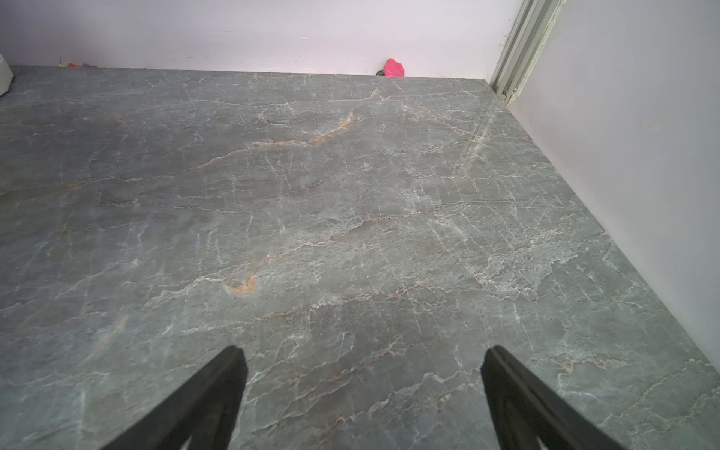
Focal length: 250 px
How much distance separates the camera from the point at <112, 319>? ~15.4 cm
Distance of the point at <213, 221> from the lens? ~20.2 cm
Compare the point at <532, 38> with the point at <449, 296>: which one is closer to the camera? the point at <449, 296>
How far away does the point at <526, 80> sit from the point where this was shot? ~39.8 cm
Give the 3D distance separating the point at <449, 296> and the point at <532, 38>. ~40.2 cm
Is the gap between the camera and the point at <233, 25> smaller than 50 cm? yes
